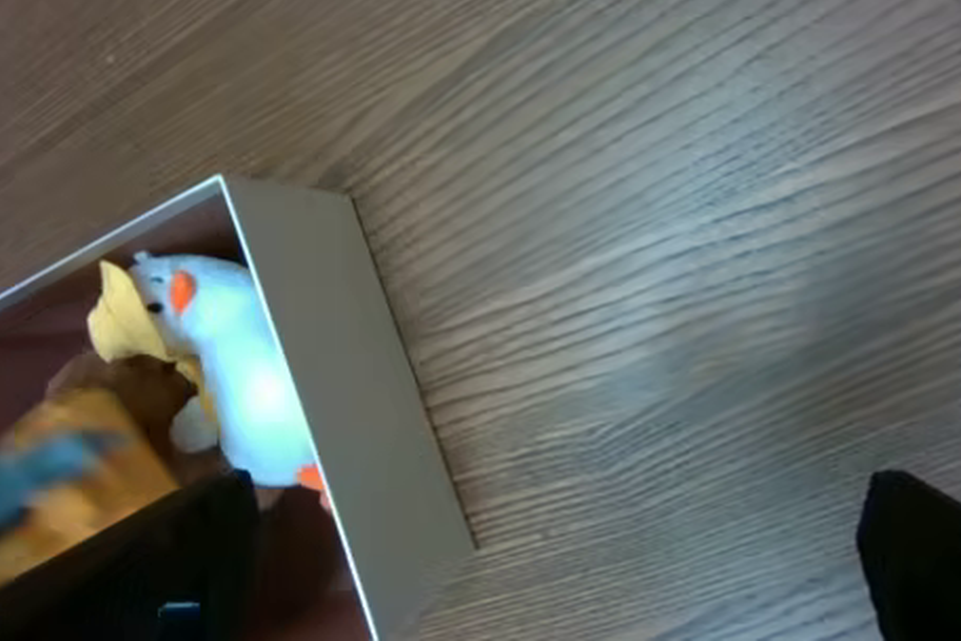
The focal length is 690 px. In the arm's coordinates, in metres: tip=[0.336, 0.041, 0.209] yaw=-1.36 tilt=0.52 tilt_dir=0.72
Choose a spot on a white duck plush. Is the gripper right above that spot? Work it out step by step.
White duck plush: pixel (201, 294)
Spot straight below the gripper: (683, 344)
Error right in the image ≈ -0.210 m
Error up in the image ≈ 0.022 m
Image right, in the arm's axes = (cos(yaw), sin(yaw)) = (cos(-1.36), sin(-1.36)) = (0.209, -0.978)
Image up, in the arm's axes = (-sin(yaw), cos(yaw)) = (0.978, 0.209)
Move = error right · image right + error up · image up = -0.210 · (0.209, -0.978) + 0.022 · (0.978, 0.209) = (-0.022, 0.210) m
New position = tip + move = (0.336, 0.041) + (-0.022, 0.210) = (0.314, 0.251) m
Distance to move = √((-0.022)² + 0.210²) = 0.211 m
Lined up (within 0.02 m)? 0.211 ≥ 0.02, so no
